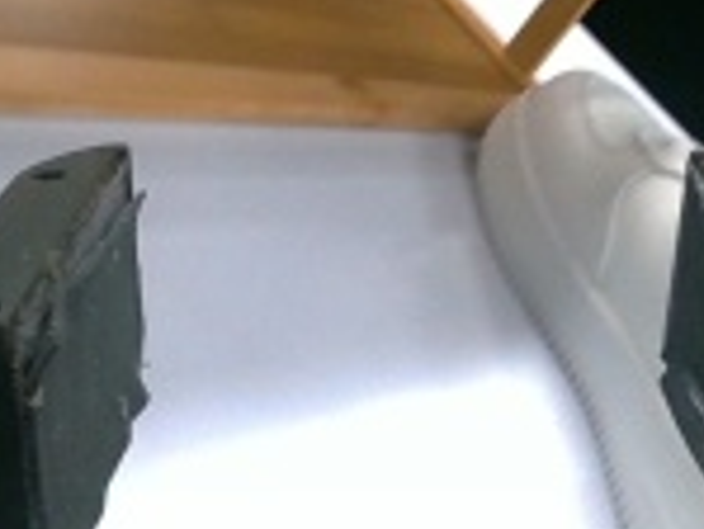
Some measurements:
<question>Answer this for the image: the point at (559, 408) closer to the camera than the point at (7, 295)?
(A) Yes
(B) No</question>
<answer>(B) No</answer>
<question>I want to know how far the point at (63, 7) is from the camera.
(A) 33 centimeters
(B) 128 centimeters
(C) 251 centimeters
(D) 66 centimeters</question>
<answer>(A) 33 centimeters</answer>
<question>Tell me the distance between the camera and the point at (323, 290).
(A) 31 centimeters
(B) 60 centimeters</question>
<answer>(A) 31 centimeters</answer>
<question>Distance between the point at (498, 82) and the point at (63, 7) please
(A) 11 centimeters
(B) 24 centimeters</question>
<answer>(B) 24 centimeters</answer>
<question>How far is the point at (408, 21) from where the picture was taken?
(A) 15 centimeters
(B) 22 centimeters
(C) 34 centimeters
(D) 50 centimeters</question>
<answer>(D) 50 centimeters</answer>
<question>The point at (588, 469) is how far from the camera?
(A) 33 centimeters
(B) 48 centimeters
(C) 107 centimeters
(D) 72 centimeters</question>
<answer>(A) 33 centimeters</answer>
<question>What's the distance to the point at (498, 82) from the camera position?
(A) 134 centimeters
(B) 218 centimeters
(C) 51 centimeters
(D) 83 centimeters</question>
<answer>(C) 51 centimeters</answer>
